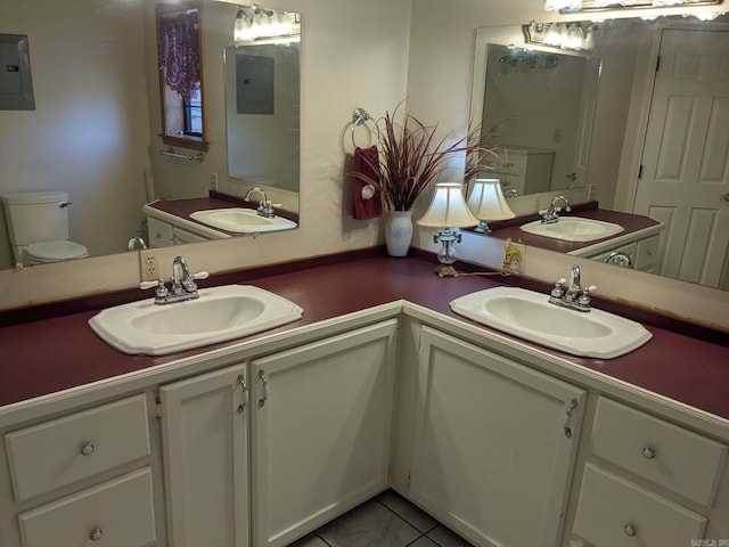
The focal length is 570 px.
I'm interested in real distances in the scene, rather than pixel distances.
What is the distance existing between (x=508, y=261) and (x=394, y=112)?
859mm

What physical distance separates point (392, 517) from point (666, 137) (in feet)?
5.42

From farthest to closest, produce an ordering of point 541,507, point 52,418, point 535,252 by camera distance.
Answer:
point 535,252
point 541,507
point 52,418

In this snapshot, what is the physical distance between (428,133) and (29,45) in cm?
155

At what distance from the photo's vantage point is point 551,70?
6.93ft

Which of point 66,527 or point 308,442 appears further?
point 308,442

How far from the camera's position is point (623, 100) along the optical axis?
1.90m

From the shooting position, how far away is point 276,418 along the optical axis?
5.87 ft

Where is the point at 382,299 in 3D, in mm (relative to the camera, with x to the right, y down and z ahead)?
(64, 93, 2076)

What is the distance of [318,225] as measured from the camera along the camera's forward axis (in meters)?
2.44

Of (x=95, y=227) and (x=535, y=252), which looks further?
(x=535, y=252)

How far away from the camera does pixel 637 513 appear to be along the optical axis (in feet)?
4.92

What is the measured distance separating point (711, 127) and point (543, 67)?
2.11 ft

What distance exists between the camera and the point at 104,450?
142 centimetres

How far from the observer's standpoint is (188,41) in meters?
1.92

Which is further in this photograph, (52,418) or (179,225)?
(179,225)

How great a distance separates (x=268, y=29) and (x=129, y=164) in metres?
0.72

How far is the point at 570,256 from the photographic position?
213cm

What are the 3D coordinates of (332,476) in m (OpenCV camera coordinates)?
(-0.11, 0.72, 2.03)

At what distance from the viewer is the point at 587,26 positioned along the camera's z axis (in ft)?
6.49

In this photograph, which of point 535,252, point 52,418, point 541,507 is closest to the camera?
point 52,418

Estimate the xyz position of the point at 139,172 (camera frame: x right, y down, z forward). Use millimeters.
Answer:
(-740, -332, 1887)

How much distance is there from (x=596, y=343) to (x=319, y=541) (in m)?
1.19
